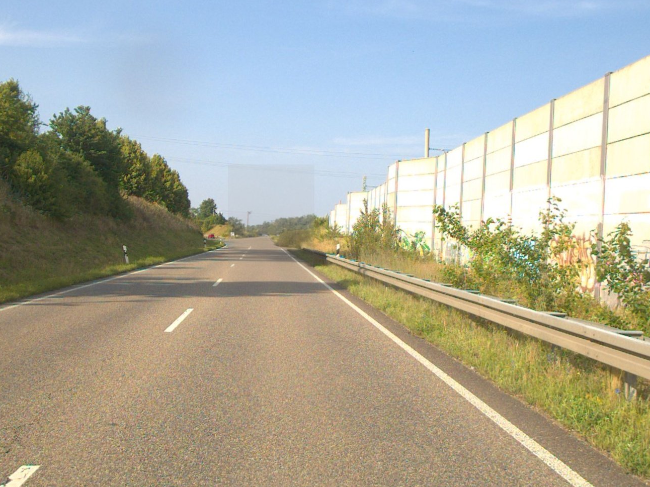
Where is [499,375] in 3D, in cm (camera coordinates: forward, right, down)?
(888, 188, 135)

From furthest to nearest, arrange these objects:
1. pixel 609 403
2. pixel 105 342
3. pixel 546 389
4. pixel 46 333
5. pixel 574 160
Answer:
pixel 574 160 → pixel 46 333 → pixel 105 342 → pixel 546 389 → pixel 609 403

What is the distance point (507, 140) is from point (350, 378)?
28.3 metres

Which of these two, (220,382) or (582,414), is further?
(220,382)

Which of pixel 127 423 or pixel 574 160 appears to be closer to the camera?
pixel 127 423

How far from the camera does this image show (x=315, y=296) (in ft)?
69.7

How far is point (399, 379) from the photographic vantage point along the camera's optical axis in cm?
895

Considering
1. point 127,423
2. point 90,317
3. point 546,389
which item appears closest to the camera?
point 127,423

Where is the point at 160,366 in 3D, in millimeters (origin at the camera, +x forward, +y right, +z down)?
(9477, -1936, 1376)

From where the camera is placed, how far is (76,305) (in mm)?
17200

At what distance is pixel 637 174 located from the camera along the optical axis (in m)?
22.5

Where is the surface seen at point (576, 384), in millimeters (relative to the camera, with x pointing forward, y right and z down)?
(8311, 2529, 1352)

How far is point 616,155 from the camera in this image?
78.7 feet

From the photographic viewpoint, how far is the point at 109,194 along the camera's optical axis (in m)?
62.4

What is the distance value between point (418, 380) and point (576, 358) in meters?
2.19

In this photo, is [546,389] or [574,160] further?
[574,160]

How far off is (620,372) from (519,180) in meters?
26.2

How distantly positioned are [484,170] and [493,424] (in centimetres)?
3380

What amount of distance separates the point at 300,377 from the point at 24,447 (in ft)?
12.1

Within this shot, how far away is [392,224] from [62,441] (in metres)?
42.1

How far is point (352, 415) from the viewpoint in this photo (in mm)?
7047

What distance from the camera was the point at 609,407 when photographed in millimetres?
7078

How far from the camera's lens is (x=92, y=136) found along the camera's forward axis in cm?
6249
